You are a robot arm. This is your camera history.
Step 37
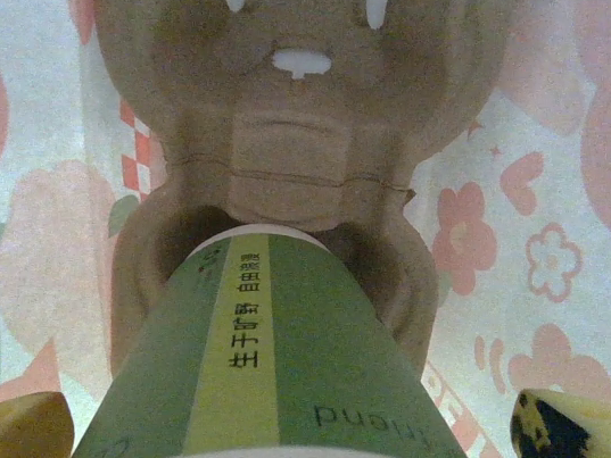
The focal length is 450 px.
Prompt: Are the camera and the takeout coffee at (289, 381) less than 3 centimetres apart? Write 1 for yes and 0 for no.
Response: 0

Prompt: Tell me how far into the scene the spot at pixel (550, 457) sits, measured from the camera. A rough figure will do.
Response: about 8 centimetres

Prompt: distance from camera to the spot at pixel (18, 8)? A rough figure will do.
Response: about 15 centimetres

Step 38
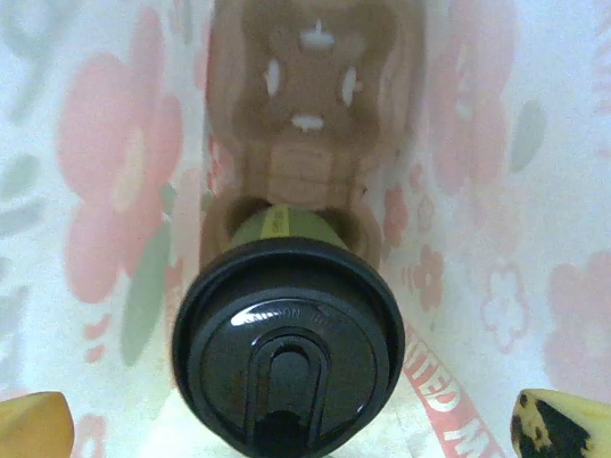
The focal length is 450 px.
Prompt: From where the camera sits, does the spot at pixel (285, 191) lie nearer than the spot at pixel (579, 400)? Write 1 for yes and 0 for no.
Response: 0

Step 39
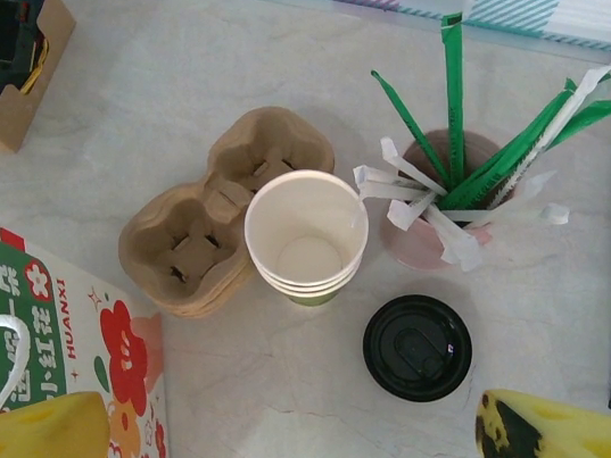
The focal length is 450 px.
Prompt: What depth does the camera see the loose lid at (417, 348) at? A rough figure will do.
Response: about 40 centimetres

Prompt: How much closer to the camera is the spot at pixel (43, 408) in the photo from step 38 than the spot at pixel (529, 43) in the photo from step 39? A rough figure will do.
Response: 48 centimetres

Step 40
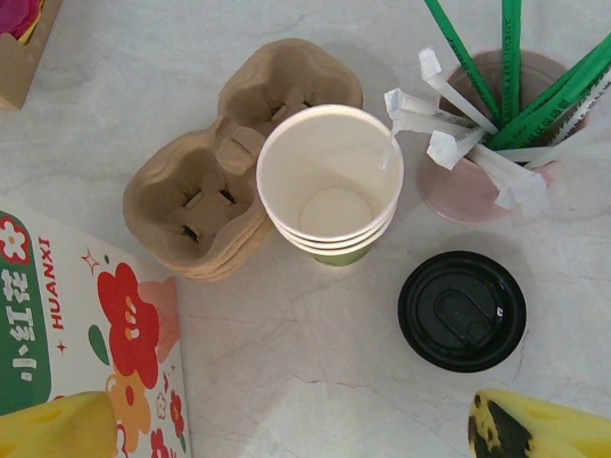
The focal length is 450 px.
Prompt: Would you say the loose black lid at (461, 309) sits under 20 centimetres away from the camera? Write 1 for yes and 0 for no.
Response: 0

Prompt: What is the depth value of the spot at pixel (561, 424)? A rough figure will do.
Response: about 7 centimetres

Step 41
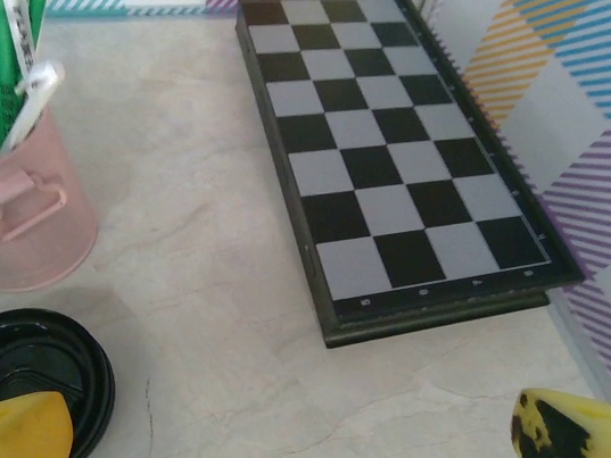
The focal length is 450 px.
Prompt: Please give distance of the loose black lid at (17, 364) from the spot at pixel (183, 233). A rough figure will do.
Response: about 14 centimetres

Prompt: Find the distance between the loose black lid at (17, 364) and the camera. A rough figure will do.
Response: about 23 centimetres

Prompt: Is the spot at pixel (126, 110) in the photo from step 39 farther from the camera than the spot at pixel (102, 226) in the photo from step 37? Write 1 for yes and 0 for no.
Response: 1

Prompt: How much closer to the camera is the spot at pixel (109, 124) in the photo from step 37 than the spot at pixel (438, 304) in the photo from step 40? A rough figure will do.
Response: 19 centimetres

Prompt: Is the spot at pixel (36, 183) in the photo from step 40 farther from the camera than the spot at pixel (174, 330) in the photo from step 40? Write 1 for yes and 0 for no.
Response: 1

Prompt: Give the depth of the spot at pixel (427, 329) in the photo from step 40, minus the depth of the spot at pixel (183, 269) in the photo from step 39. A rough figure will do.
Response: -7 centimetres

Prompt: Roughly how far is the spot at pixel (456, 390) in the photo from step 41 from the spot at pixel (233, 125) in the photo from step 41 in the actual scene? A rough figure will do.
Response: about 28 centimetres

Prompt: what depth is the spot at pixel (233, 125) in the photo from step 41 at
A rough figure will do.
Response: about 40 centimetres

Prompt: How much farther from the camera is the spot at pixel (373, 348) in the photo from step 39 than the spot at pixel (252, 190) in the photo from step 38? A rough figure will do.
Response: 11 centimetres

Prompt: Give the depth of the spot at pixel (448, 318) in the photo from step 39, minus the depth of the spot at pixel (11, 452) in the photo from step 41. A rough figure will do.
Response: 32 centimetres

